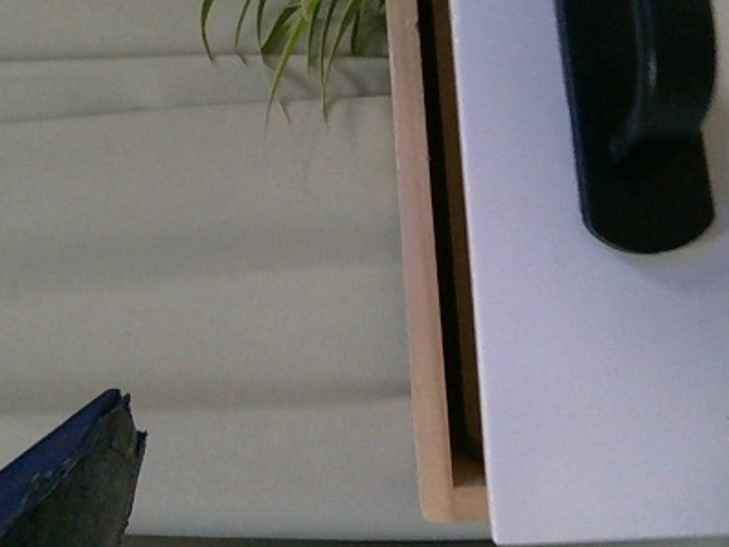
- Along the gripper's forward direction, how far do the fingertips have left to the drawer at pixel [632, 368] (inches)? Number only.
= 1.9
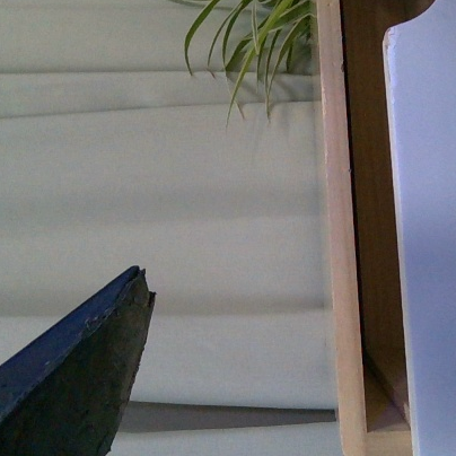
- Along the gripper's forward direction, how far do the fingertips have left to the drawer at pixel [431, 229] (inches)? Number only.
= 0.8
